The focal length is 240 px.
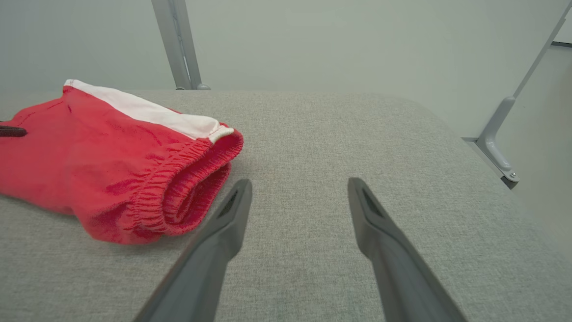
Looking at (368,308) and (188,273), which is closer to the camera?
(188,273)

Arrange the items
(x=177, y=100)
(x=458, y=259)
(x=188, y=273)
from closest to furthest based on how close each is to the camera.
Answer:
(x=188, y=273), (x=458, y=259), (x=177, y=100)

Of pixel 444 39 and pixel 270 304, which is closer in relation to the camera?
pixel 270 304

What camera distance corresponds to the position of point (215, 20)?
56.1 centimetres

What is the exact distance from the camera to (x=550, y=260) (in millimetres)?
194

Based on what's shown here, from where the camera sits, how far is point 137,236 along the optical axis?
0.525ft

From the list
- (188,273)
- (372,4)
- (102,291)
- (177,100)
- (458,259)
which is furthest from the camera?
(372,4)

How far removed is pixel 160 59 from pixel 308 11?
381mm

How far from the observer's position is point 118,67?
0.608 metres

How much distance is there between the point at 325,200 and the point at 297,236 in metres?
0.047

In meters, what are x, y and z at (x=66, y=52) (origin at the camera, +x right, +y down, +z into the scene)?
(-0.535, -0.266, 0.573)

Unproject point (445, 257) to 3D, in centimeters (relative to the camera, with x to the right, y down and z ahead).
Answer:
(12.8, 7.8, 18.7)

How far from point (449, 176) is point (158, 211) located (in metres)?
0.283

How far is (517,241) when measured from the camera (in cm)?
20.4

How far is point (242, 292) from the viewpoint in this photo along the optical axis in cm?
16.0

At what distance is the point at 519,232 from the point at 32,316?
1.267 ft

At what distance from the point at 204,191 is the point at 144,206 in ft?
0.194

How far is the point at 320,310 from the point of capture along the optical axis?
0.155 m

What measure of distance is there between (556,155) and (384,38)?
117.3 centimetres

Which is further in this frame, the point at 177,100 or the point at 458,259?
the point at 177,100

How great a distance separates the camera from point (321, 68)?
652 millimetres

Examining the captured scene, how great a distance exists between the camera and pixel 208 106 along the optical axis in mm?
335

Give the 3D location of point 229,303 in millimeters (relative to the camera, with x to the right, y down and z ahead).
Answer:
(-37, 93, 155)
